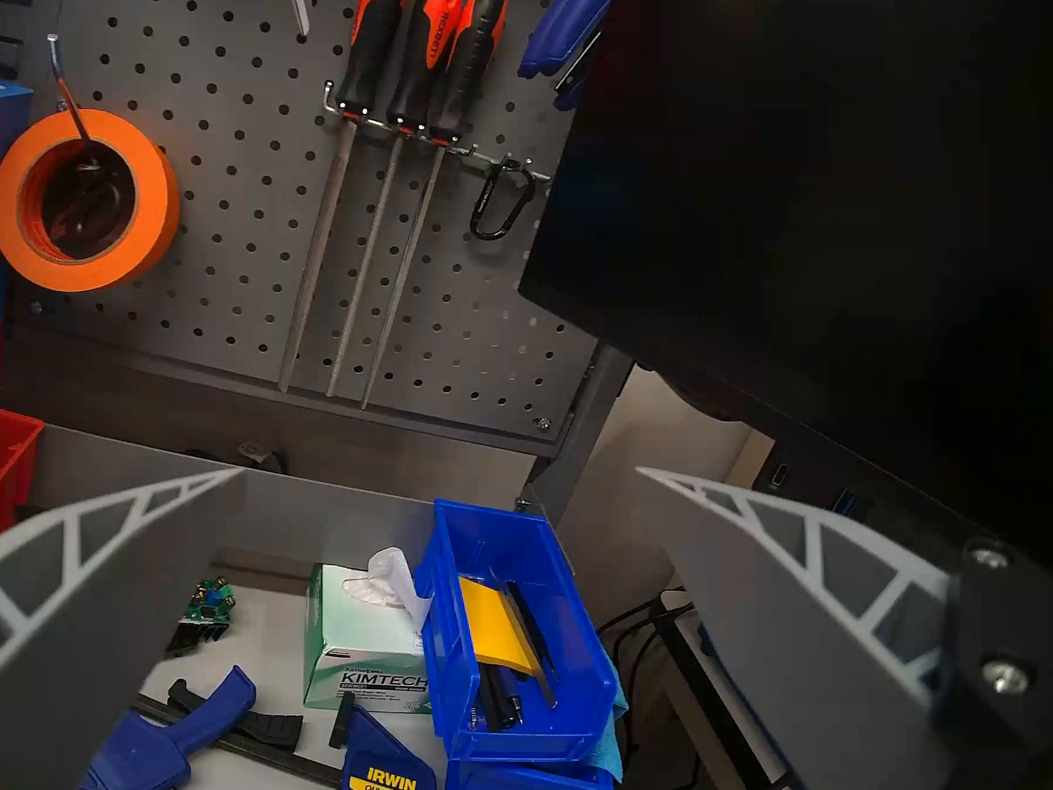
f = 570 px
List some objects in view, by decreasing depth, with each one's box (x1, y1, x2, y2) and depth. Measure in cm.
- blue plastic bin: [415, 500, 616, 763]; 50.5 cm
- green circuit board: [166, 577, 235, 657]; 44.6 cm
- blue microfiber cloth: [583, 654, 629, 782]; 38.0 cm

